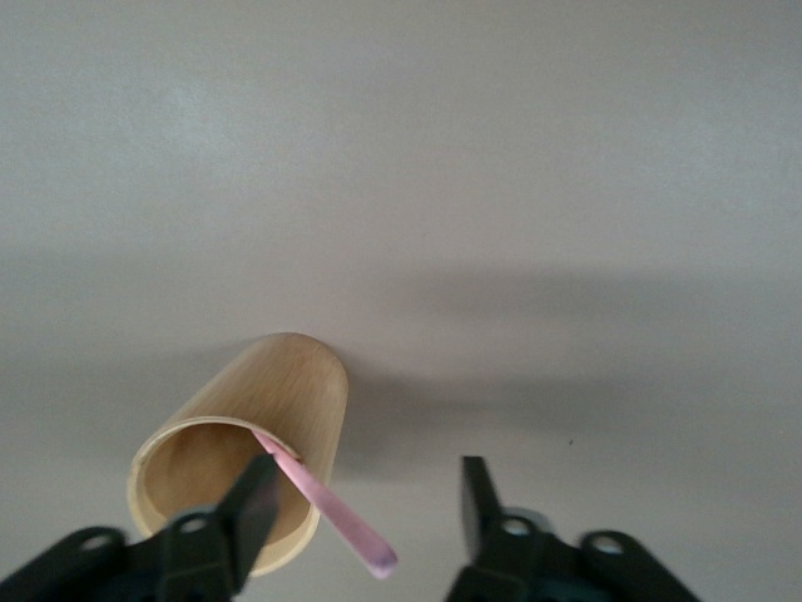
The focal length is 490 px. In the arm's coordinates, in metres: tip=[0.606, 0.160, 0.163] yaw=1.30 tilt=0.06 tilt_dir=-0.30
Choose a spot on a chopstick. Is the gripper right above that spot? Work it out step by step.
Chopstick: pixel (332, 514)
Spot straight below the gripper: (385, 350)
Gap right in the picture ≈ -0.012 m
Gap up in the picture ≈ -0.009 m
Picture right, in the arm's axes = (cos(yaw), sin(yaw)) = (cos(1.30), sin(1.30)) = (0.267, 0.964)
Picture up, in the arm's axes = (-sin(yaw), cos(yaw)) = (-0.964, 0.267)
Move = gap right × picture right + gap up × picture up = -0.012 × (0.267, 0.964) + (-0.009) × (-0.964, 0.267) = (0.005, -0.014) m
New position = tip + move = (0.606, 0.160) + (0.005, -0.014) = (0.611, 0.146) m
Length of the move = √(0.005² + (-0.014)²) = 0.015 m
Lined up (within 0.02 m)? 0.015 < 0.02, so yes
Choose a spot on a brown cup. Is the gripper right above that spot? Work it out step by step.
Brown cup: pixel (249, 424)
Spot straight below the gripper: (385, 350)
Gap right in the picture ≈ -0.053 m
Gap up in the picture ≈ 0.003 m
Picture right, in the arm's axes = (cos(yaw), sin(yaw)) = (cos(1.30), sin(1.30)) = (0.267, 0.964)
Picture up, in the arm's axes = (-sin(yaw), cos(yaw)) = (-0.964, 0.267)
Move = gap right × picture right + gap up × picture up = -0.053 × (0.267, 0.964) + 0.003 × (-0.964, 0.267) = (-0.017, -0.050) m
New position = tip + move = (0.606, 0.160) + (-0.017, -0.050) = (0.589, 0.110) m
Length of the move = √((-0.017)² + (-0.050)²) = 0.053 m
Lined up (within 0.02 m)? 0.053 ≥ 0.02, so no
